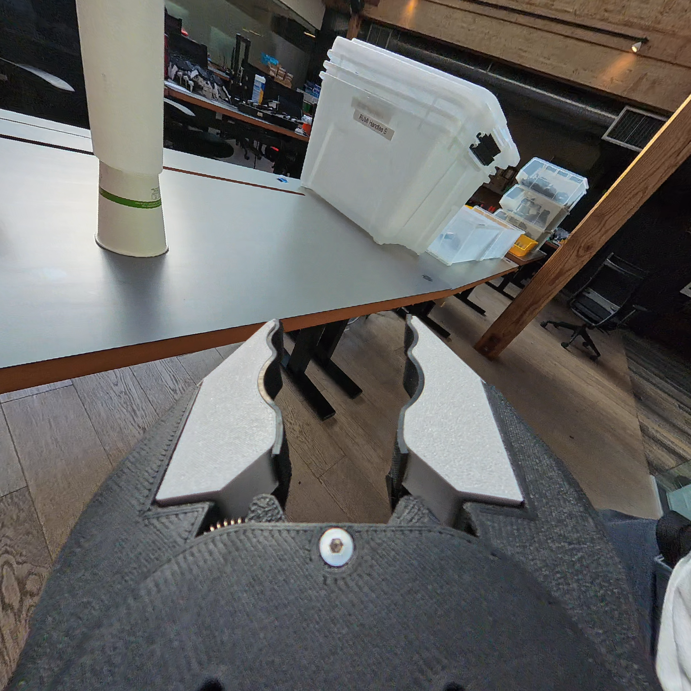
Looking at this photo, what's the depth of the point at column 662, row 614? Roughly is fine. ~0.27 meters
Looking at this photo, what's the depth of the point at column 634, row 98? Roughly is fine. ~4.56 meters
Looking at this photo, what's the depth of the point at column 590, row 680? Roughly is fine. ~0.04 meters
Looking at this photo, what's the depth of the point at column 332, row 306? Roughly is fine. ~0.53 meters
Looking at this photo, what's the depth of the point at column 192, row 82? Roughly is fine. ~1.79 meters
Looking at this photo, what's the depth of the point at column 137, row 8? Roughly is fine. ~0.28 meters
